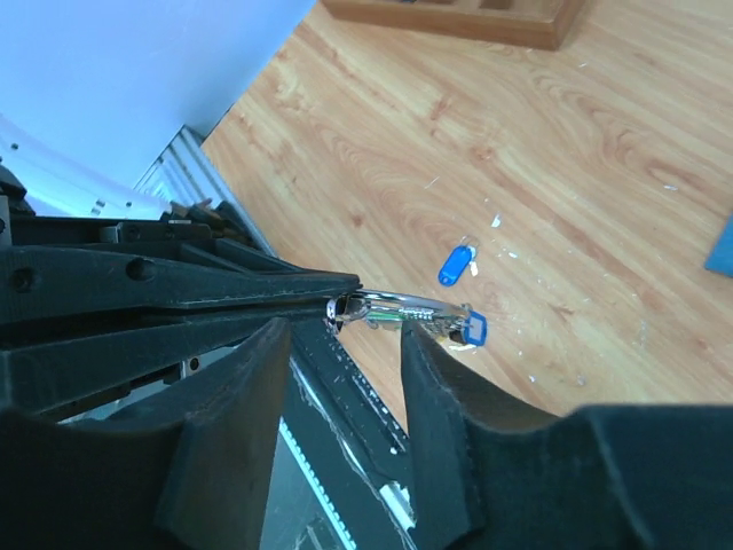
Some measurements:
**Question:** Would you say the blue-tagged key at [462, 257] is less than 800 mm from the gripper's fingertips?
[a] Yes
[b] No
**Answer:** [a] Yes

